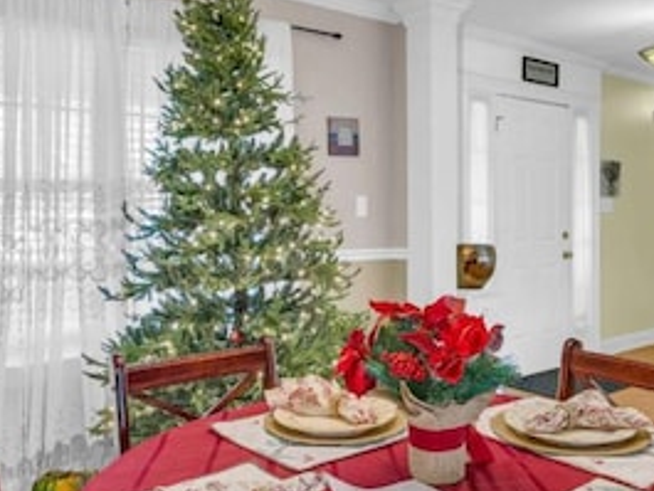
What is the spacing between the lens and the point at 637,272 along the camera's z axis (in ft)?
19.8

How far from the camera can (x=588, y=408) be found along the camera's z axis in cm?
150

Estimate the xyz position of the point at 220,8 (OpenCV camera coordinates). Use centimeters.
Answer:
(-42, -94, 270)

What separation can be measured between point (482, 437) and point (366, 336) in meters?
0.35

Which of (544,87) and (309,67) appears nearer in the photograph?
(309,67)

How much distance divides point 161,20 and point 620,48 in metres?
3.57

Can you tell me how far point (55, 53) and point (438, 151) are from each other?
206cm

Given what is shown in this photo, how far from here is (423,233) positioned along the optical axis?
13.0 ft

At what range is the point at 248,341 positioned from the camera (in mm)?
2721

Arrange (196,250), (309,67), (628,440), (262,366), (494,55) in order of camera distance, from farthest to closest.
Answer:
1. (494,55)
2. (309,67)
3. (196,250)
4. (262,366)
5. (628,440)

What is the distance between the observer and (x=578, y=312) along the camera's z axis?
555 centimetres

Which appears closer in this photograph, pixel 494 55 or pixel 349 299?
pixel 349 299

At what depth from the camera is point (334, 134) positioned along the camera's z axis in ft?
12.5

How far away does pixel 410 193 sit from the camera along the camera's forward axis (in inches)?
159

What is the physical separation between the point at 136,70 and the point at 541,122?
322 cm

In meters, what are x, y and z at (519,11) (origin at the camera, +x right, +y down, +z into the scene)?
(1.17, -1.43, 4.14)

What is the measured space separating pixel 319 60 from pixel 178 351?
6.03 ft

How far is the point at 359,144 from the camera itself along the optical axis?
3.94 metres

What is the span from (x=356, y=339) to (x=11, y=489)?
214 cm

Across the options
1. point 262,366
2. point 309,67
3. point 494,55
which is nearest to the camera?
point 262,366

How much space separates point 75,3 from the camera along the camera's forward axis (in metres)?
2.85

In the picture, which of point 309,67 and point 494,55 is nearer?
point 309,67

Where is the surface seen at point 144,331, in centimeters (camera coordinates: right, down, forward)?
(-71, 33, 276)
